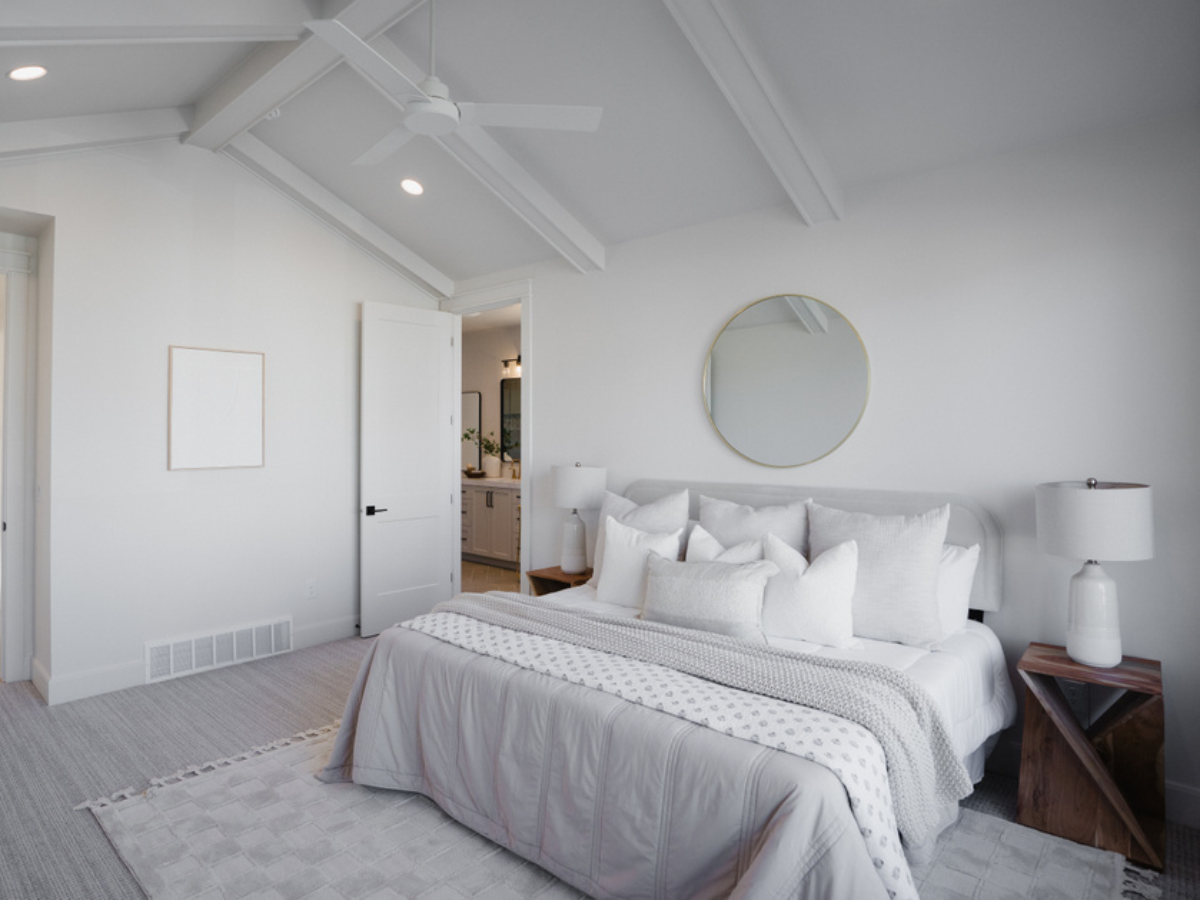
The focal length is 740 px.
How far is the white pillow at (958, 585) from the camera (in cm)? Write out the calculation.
Edge pixels: (962, 546), (945, 638)
Physical size ~ 36.2 cm
Size in the image = sqrt((962 - 945)**2 + (638 - 546)**2) = 94 px
Distance = focal length * physical size / size in the image = 740 * 36.2 / 94 = 285.0 cm
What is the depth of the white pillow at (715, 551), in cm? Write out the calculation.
Edge pixels: (686, 543), (763, 545)
Physical size ~ 33.6 cm
Size in the image = sqrt((763 - 686)**2 + (545 - 543)**2) = 77 px
Distance = focal length * physical size / size in the image = 740 * 33.6 / 77 = 322.9 cm
